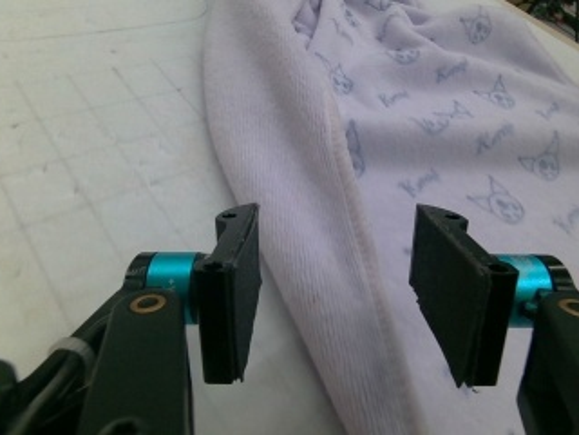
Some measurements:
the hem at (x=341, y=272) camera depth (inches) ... 4
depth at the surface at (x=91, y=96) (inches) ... 7
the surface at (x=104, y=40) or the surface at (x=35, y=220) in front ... surface at (x=35, y=220)
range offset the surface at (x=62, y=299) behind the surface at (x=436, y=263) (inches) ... 1
